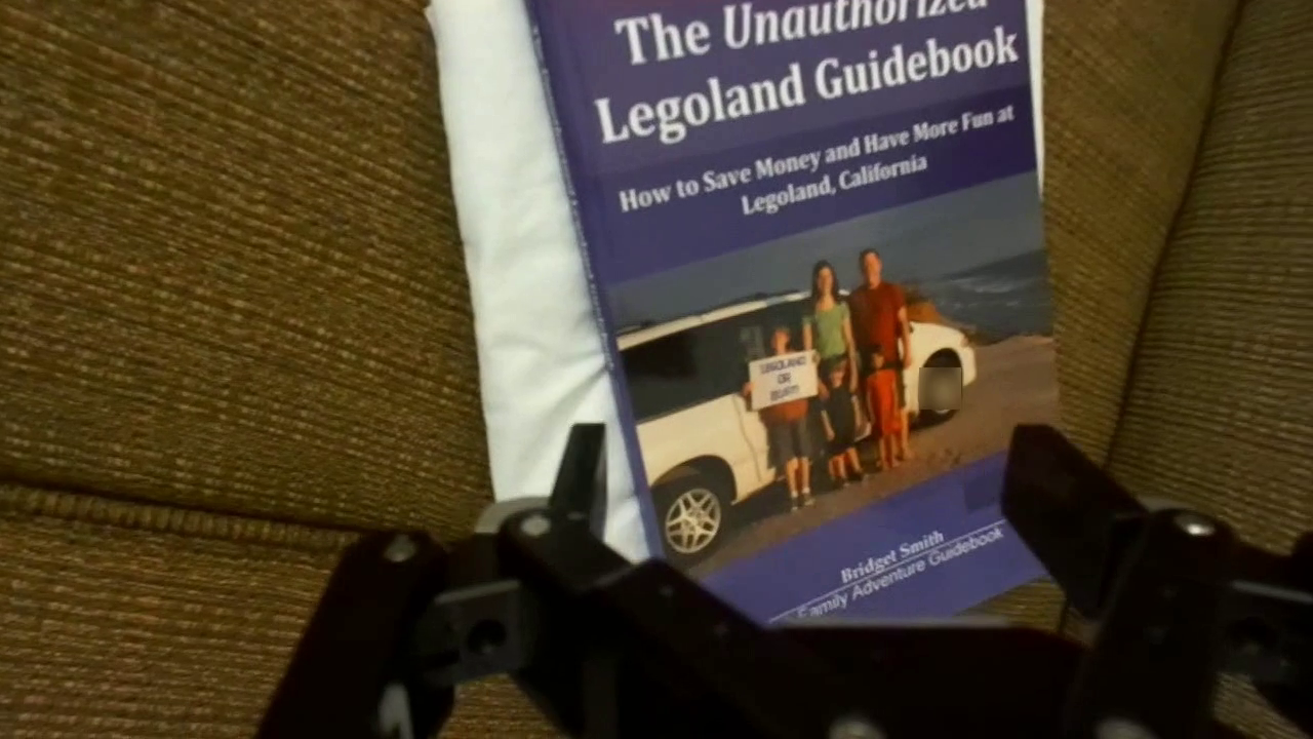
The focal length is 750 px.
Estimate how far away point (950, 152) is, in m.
0.230
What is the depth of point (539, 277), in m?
0.192
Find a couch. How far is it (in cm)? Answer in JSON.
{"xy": [239, 373], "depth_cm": 19.4}
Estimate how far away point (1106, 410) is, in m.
0.317
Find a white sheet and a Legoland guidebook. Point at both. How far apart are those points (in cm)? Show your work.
White sheet: at (545, 381), depth ≈ 19.8 cm
Legoland guidebook: at (795, 137), depth ≈ 20.9 cm
Gap across the image ≈ 9.6 cm
Depth gap = 20.9 - 19.8 = 1.1 cm
Distance = sqrt(gap across the image^2 + depth gap^2) = sqrt(9.6^2 + 1.1^2) = 9.7 cm
